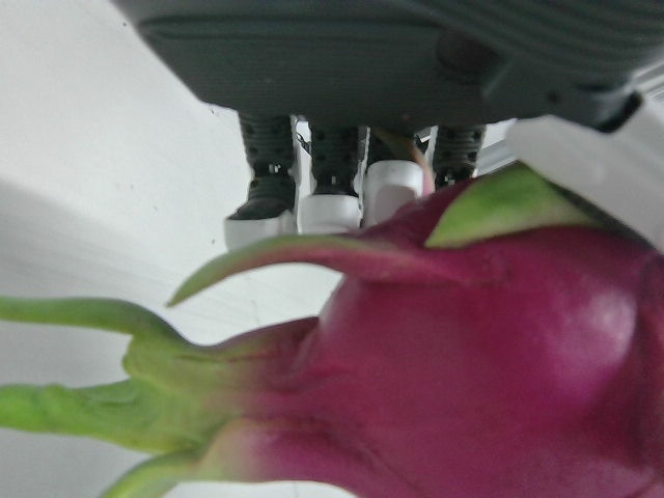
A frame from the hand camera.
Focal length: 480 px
Query: how far apart the surface at (518, 118) and the surface at (399, 317)
Result: That's roughly 4.1 cm.
Query: What distance separates the surface at (399, 317) from the camera?
Result: Maybe 9.2 cm.
Query: the depth at the surface at (89, 186)?
Result: 29.6 cm.
Query: Which is nearer in depth, the surface at (48, 137) or the surface at (173, 475)?
Result: The closer one is the surface at (173, 475).
